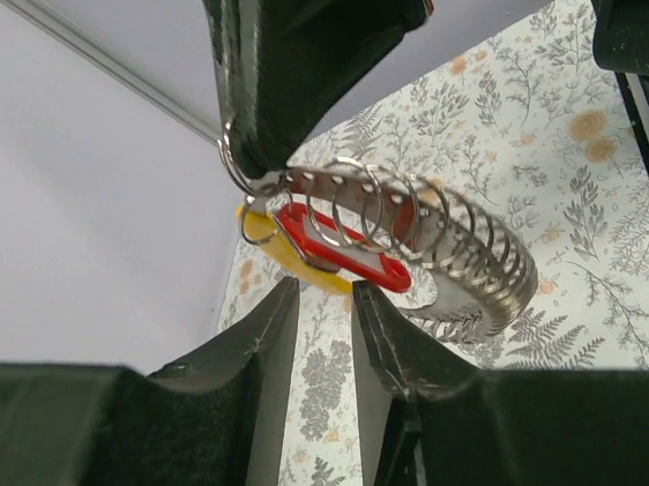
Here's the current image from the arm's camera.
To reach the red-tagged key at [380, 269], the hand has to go right.
